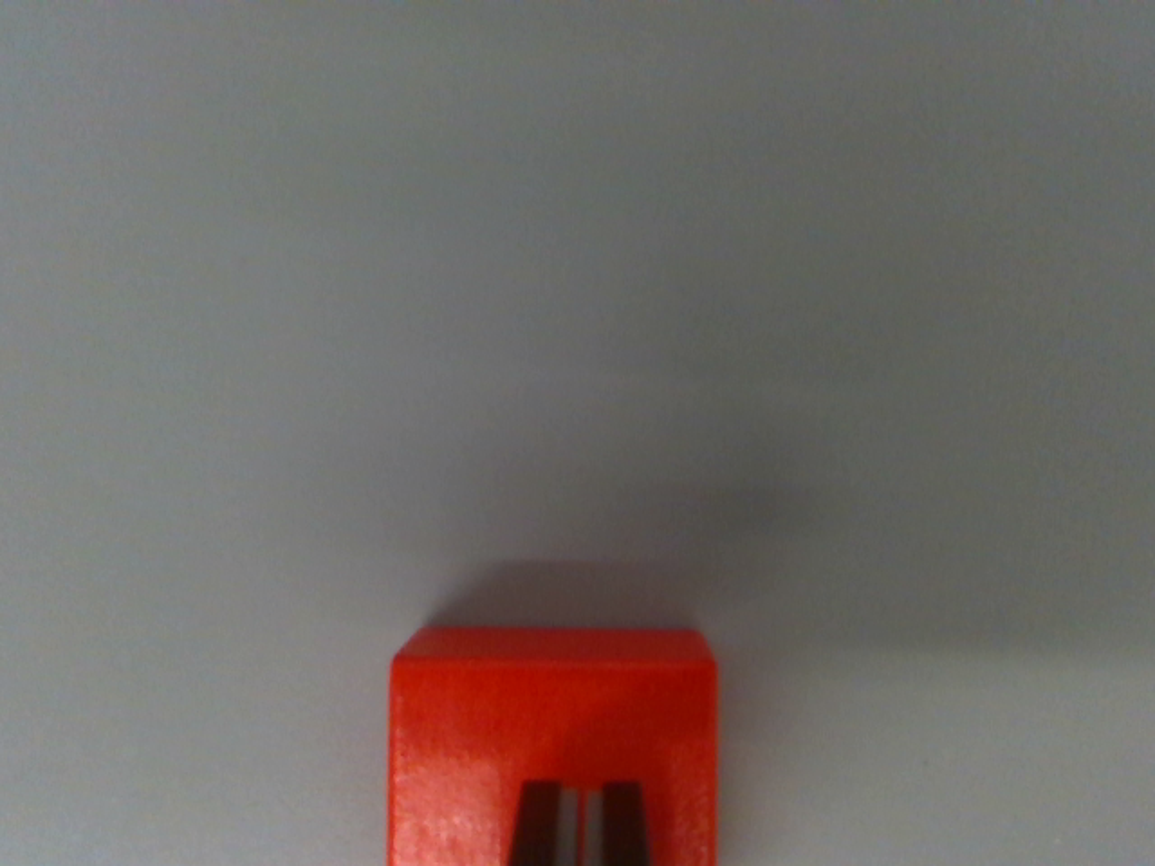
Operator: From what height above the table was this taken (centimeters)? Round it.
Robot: Approximately 16 centimetres.
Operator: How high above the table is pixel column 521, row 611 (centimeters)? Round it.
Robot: Approximately 0 centimetres.
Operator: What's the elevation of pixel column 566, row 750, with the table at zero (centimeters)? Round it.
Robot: Approximately 2 centimetres.
